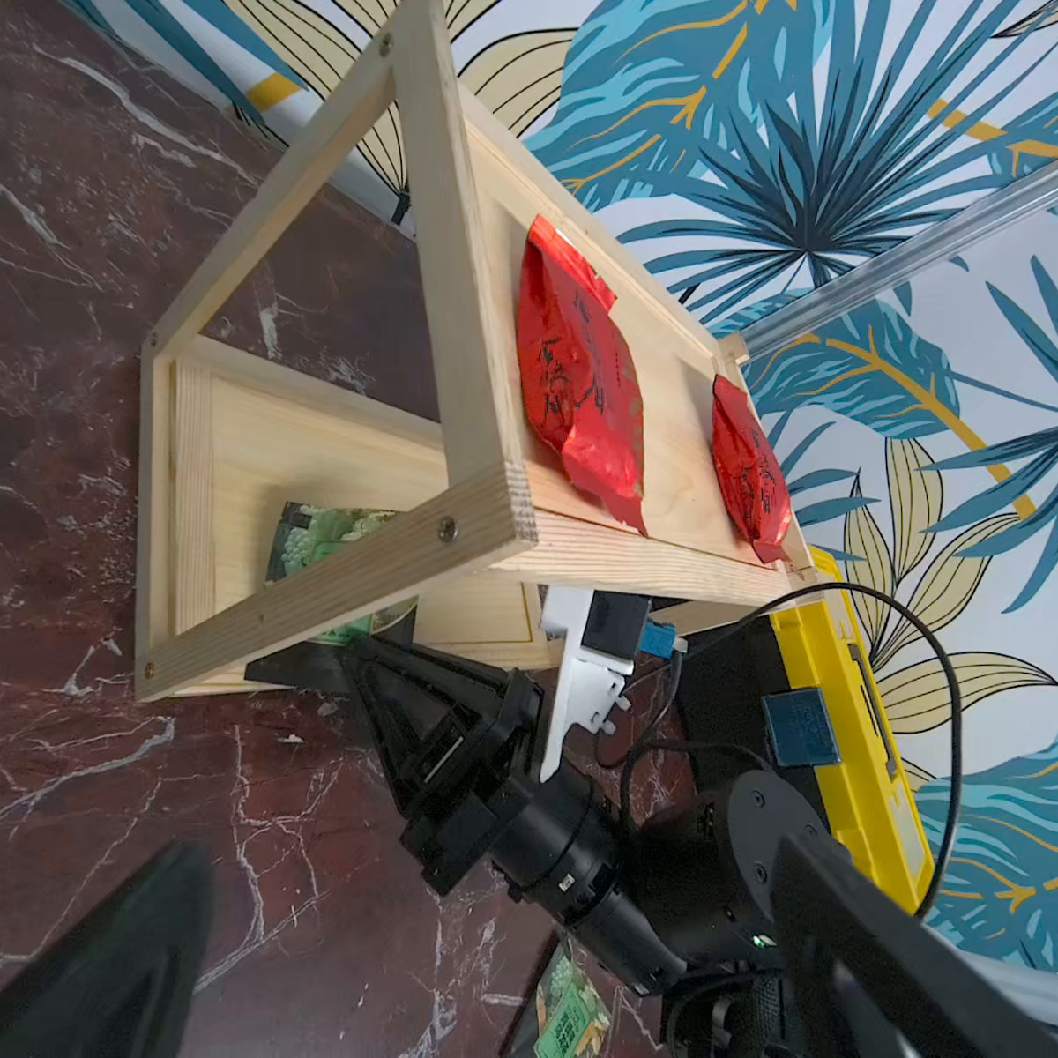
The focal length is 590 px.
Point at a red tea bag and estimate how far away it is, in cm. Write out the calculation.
Position in the image: (584, 406)
Endpoints: (544, 217), (603, 504)
Size in the image = √((603 − 544)² + (504 − 217)²) = 293 px
Real size ≈ 10.0 cm
Distance from the camera = focal length × real size ÷ size in the image = 590 × 10.0 ÷ 293 = 20.1 cm
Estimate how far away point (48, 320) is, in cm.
29.5
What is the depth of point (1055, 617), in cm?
64.1
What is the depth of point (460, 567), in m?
0.151
